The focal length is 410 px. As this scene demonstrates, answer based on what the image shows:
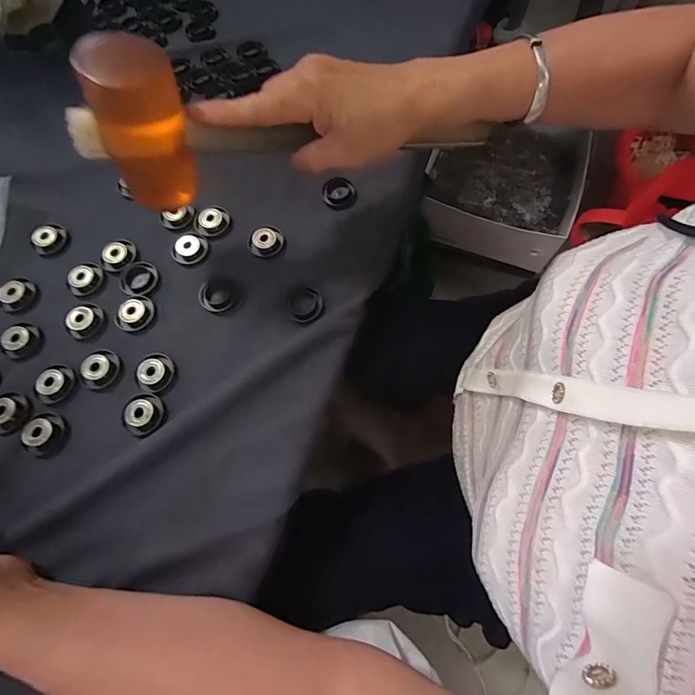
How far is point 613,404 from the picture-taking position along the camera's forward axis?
0.199 meters

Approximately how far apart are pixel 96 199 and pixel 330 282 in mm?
259

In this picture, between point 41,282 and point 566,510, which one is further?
point 41,282

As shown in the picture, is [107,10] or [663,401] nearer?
[663,401]

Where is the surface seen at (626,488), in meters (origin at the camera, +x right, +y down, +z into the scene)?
(0.125, 0.063, 0.187)

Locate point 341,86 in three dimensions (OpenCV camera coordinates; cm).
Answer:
(-0.3, -16.5, 25.1)

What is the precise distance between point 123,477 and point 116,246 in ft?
0.684

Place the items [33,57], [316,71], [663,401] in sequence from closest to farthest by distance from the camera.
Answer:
1. [663,401]
2. [316,71]
3. [33,57]

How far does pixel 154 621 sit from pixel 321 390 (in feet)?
0.620

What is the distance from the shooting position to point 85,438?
13.76 inches

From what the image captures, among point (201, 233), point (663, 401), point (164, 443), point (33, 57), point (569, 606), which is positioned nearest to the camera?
point (663, 401)

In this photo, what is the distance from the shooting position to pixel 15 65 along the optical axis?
47.2 cm

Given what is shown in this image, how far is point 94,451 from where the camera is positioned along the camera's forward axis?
1.130ft

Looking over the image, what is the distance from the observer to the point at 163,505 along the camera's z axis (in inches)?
12.77

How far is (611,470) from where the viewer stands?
0.648ft

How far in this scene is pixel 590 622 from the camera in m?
0.179

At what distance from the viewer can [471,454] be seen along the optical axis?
0.371m

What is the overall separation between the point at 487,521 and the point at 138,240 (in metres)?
0.386

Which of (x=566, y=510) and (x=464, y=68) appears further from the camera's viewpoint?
(x=464, y=68)

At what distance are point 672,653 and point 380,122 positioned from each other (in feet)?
0.970

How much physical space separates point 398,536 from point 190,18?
659 millimetres

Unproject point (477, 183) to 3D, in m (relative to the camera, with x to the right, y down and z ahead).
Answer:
(0.247, -0.311, 0.757)

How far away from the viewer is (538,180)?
0.765m
